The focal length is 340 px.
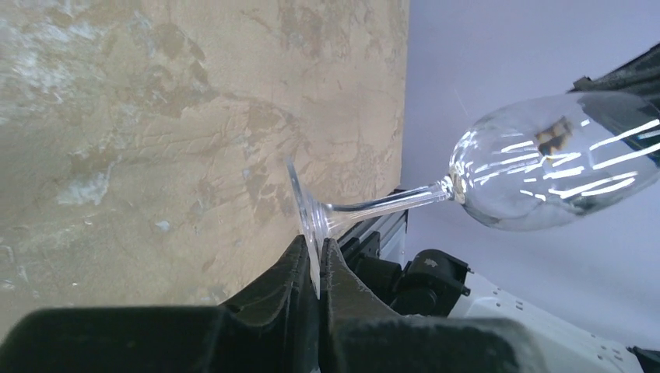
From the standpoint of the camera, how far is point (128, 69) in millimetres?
166

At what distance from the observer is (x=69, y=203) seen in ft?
0.492

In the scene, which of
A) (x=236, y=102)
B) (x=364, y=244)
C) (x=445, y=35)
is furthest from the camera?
(x=445, y=35)

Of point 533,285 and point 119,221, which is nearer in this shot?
point 119,221

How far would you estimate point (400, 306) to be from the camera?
16.03 inches

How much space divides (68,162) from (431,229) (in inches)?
26.71

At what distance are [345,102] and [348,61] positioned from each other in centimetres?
4.7

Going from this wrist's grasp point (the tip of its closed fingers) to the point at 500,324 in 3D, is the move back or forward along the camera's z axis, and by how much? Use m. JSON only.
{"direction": "back", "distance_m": 0.115}

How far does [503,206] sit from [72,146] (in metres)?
0.205

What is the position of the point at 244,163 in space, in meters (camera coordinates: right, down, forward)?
(-0.068, -0.020, 0.252)

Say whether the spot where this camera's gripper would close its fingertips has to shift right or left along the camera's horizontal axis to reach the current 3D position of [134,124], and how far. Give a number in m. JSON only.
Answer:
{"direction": "left", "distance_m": 0.096}

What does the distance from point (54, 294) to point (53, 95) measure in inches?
3.45

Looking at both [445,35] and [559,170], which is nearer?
[559,170]

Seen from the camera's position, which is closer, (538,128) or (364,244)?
(538,128)

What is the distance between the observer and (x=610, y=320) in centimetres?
62.1

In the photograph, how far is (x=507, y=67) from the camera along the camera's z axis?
0.591 metres

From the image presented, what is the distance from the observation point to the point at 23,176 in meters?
0.134

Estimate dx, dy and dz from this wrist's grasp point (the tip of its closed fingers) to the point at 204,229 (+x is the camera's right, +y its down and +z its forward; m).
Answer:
(-0.080, 0.003, 0.076)

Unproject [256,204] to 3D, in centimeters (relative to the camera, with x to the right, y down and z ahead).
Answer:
(-6.3, 1.2, 27.0)

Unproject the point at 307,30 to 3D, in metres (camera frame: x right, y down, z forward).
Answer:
(-0.025, -0.146, 0.305)

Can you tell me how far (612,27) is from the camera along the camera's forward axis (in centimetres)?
51.9

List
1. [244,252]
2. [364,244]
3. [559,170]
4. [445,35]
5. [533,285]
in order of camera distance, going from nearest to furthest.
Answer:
[559,170]
[244,252]
[364,244]
[445,35]
[533,285]

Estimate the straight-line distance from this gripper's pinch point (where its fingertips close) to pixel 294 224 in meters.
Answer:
0.183

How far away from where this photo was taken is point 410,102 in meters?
0.679

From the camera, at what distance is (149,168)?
0.600ft

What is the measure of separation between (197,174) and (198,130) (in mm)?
28

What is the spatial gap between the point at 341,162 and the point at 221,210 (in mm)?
199
